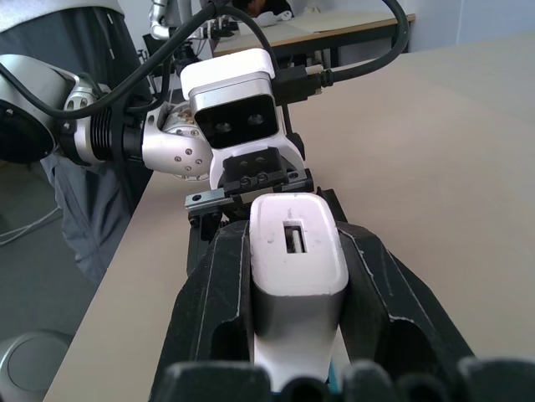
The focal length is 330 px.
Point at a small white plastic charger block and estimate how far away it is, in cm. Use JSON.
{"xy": [214, 70], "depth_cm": 15.9}
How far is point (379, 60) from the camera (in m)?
0.175
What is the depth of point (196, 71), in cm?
16.1
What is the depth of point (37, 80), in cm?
25.7
